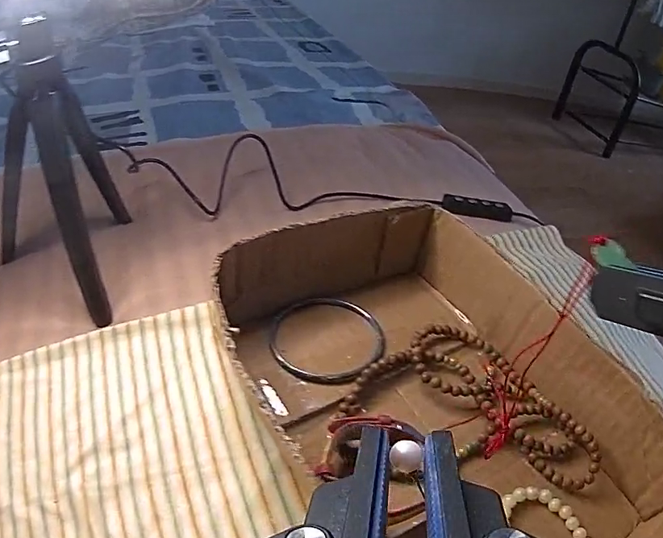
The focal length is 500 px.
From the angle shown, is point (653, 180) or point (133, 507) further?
point (653, 180)

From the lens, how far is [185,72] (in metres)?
0.74

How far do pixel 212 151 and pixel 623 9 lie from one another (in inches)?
86.70

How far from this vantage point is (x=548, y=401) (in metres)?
0.28

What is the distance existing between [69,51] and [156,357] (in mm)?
820

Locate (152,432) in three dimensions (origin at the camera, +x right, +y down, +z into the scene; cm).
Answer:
(-10.0, 8.6, 24.9)

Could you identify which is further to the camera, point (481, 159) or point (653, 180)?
point (653, 180)

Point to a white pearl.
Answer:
[405,454]

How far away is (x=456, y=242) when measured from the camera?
0.33m

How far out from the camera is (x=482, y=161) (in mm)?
597

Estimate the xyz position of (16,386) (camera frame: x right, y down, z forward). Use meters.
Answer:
(-0.197, 0.066, 0.256)

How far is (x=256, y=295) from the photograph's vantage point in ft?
1.01

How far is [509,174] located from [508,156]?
4.89 inches

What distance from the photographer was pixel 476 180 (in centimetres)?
52.9

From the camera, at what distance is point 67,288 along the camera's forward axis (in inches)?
13.11

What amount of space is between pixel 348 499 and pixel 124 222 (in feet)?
1.21

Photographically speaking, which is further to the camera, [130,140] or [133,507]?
[130,140]

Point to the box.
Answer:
[658,406]

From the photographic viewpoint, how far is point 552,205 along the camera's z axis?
1.23 m

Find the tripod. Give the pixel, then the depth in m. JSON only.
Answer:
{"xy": [53, 172], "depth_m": 0.276}
